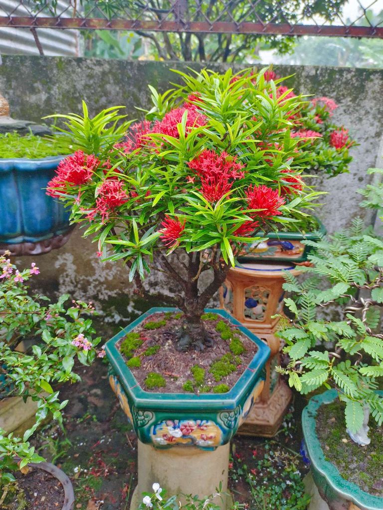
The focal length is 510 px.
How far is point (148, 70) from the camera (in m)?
1.675
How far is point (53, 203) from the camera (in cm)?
123.8
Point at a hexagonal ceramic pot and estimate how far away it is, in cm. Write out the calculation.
Position in the image: (187, 407)
Edge pixels: (119, 399), (254, 399)
Size in the image = 254 - 119 = 135 px
Physical size ≈ 29.8 cm
Depth = focal length · physical size / size in the image = 510 · 29.8 / 135 = 112.6 cm
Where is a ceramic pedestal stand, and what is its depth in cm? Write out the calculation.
Position in the image: (257, 315)
Edge pixels: (254, 263), (270, 436)
Size in the image = √((270 - 254)² + (436 - 263)²) = 174 px
Physical size ≈ 52.6 cm
Depth = focal length · physical size / size in the image = 510 · 52.6 / 174 = 154.2 cm
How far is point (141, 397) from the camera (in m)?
1.121
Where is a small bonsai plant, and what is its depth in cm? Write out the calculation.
Position in the image: (186, 184)
Edge pixels: (98, 247), (298, 104)
Size in the image = √((298 - 98)² + (247 - 104)²) = 246 px
Physical size ≈ 49.6 cm
Depth = focal length · physical size / size in the image = 510 · 49.6 / 246 = 102.8 cm
